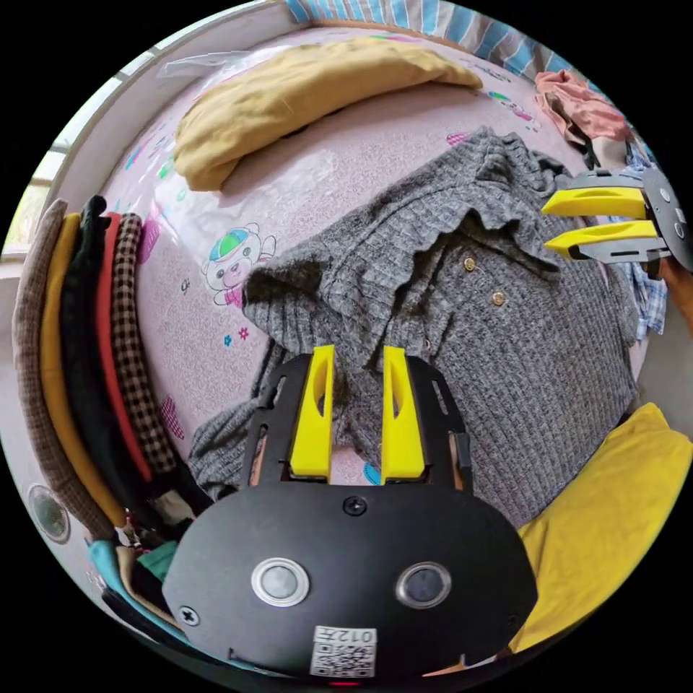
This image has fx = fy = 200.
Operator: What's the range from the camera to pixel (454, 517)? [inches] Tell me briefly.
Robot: About 1.6 inches.
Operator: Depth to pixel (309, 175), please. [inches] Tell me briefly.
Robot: Close to 8.3 inches.
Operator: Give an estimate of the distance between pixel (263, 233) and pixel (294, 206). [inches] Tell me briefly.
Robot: 2.1 inches
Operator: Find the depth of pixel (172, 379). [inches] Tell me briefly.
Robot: Close to 10.2 inches.
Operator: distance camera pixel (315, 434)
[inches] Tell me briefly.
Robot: About 2.9 inches.
